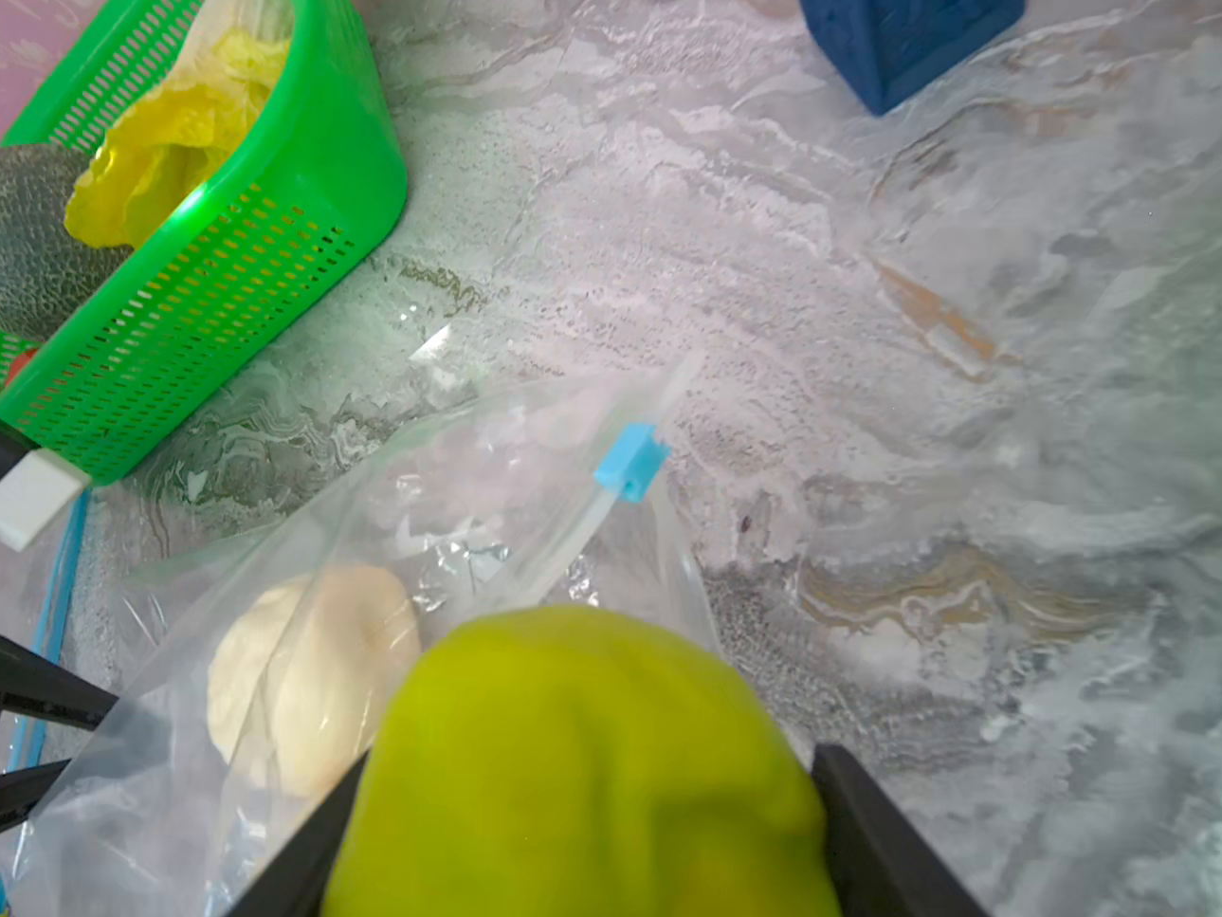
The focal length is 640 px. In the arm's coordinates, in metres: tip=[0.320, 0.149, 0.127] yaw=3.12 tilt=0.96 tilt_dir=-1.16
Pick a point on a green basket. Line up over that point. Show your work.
Green basket: at (279, 225)
Going straight down, the gripper lands at: (603, 786)
Gap right in the picture ≈ -0.213 m
Gap up in the picture ≈ 0.207 m
Picture right, in the arm's axes = (cos(yaw), sin(yaw)) = (cos(3.12), sin(3.12)) = (-1.000, 0.022)
Picture up, in the arm's axes = (-sin(yaw), cos(yaw)) = (-0.022, -1.000)
Move = gap right · picture right + gap up · picture up = -0.213 · (-1.000, 0.022) + 0.207 · (-0.022, -1.000) = (0.208, -0.212) m
New position = tip + move = (0.320, 0.149) + (0.208, -0.212) = (0.528, -0.063) m
Length of the move = √(0.208² + (-0.212)²) = 0.297 m
Lined up before moving (within 0.02 m)? 0.297 ≥ 0.02, so no
